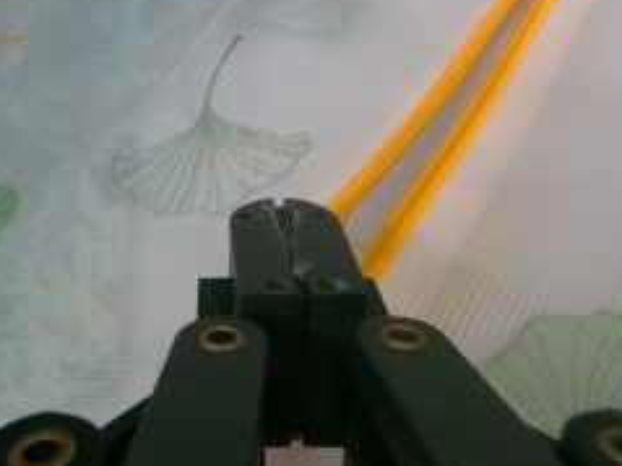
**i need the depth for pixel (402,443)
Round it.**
6 centimetres

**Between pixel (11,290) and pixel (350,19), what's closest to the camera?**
pixel (11,290)

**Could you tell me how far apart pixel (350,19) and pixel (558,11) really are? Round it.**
6 centimetres

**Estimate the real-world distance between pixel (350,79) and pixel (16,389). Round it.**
14 centimetres

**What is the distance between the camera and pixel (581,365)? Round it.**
13 centimetres

